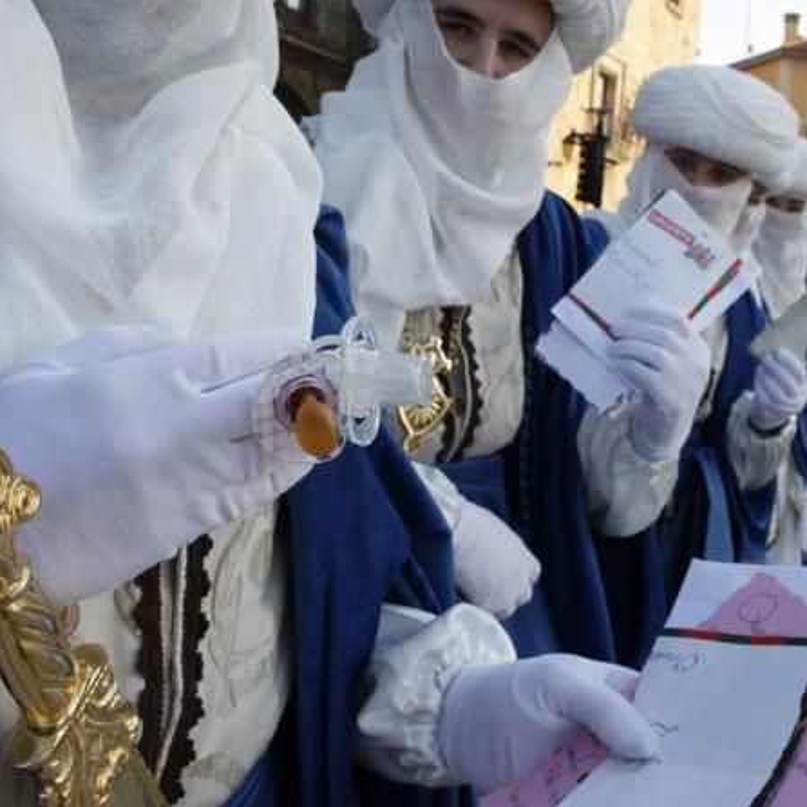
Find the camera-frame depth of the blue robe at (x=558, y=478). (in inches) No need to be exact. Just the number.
54
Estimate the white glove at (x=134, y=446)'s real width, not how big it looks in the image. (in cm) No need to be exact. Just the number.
12
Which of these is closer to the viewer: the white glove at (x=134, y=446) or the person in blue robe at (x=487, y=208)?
white glove
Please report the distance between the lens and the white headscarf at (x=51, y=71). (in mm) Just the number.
678
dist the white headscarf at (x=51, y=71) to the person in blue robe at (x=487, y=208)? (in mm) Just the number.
653
